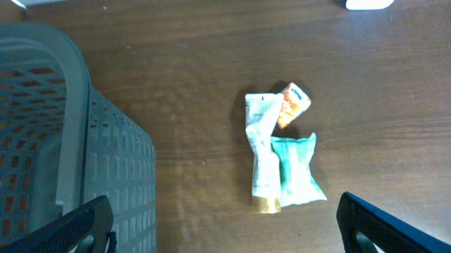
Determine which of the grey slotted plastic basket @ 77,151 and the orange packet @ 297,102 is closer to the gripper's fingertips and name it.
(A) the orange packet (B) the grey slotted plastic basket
B

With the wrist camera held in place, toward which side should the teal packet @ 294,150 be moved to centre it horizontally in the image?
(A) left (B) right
A

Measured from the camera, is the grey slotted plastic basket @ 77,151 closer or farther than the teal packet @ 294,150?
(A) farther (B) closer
B

